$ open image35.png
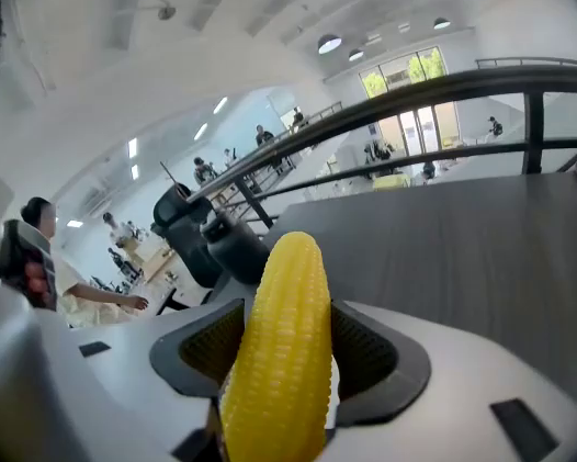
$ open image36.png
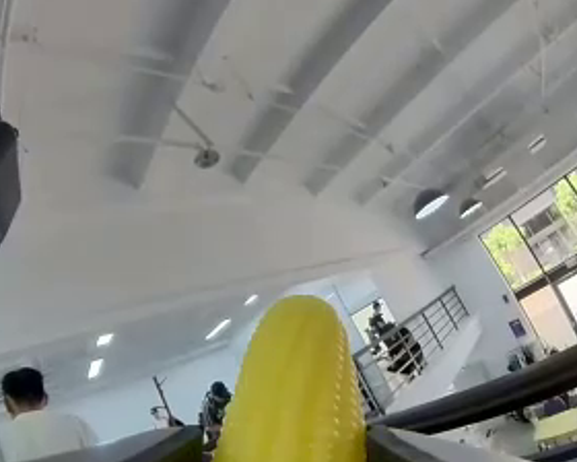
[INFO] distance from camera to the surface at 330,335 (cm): 10.0
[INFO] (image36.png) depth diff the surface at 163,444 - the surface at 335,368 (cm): -2.8
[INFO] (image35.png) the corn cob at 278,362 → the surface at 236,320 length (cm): 3.8
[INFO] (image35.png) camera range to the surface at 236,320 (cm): 9.7
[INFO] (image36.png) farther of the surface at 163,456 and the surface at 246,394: surface at 246,394
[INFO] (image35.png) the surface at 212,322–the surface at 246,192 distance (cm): 107.6
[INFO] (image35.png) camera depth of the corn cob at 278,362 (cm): 7.6
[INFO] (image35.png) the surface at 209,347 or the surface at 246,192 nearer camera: surface at 209,347
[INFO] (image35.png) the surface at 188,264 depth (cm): 99.6
